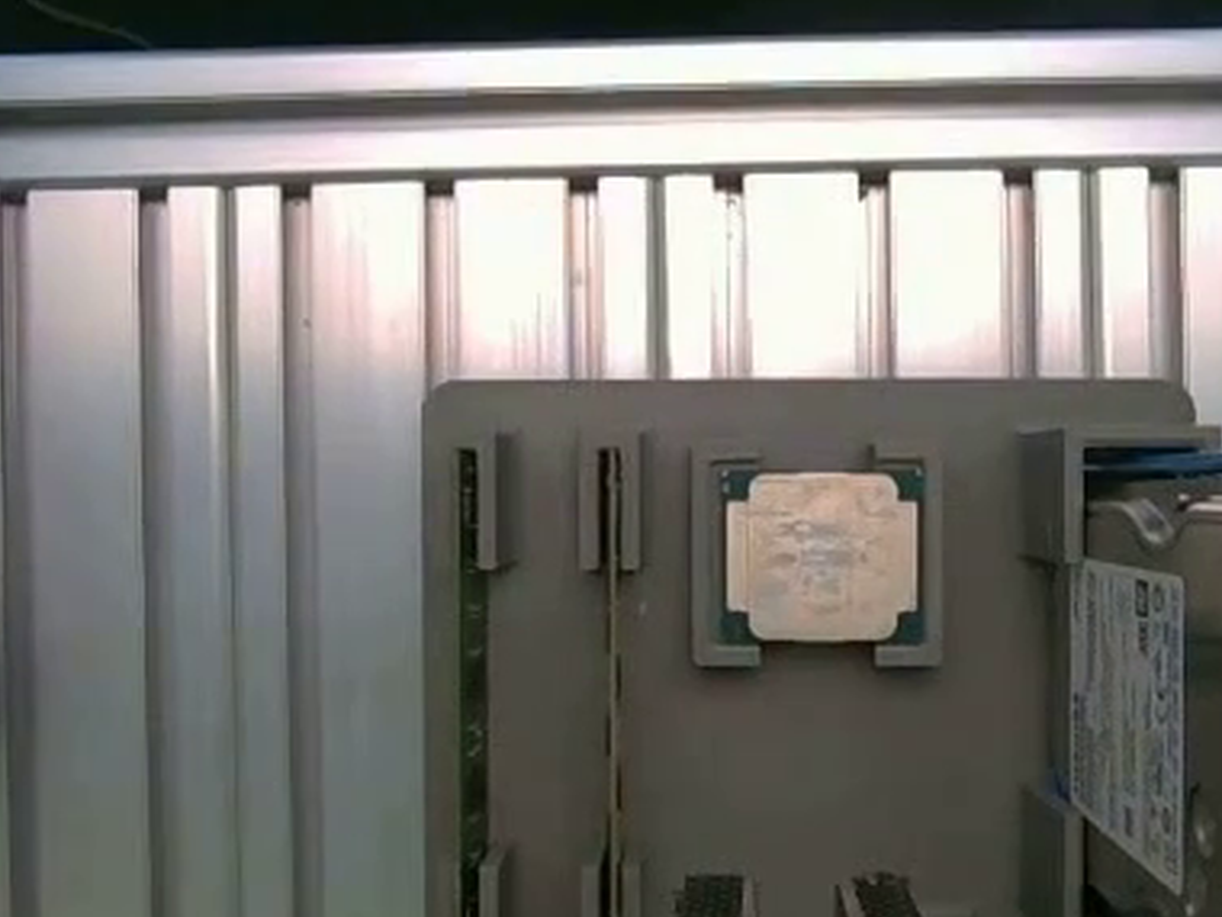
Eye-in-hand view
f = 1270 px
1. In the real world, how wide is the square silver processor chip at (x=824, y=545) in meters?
0.048 m
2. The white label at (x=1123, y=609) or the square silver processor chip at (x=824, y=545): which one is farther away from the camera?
the square silver processor chip
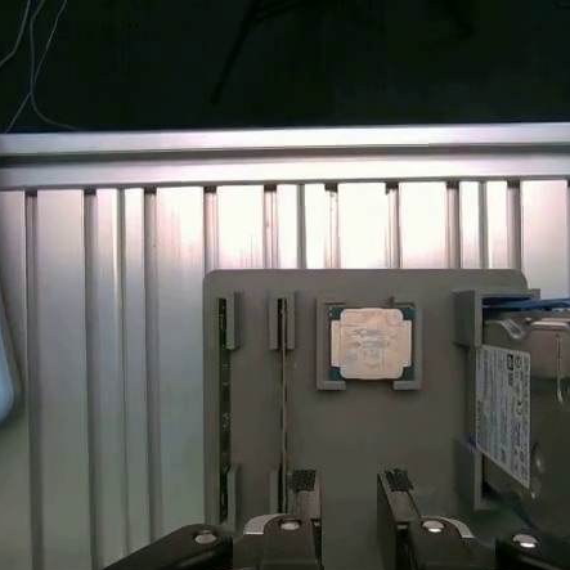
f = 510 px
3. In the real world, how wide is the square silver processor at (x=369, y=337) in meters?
0.049 m
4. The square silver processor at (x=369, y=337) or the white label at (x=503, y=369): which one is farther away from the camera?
the square silver processor
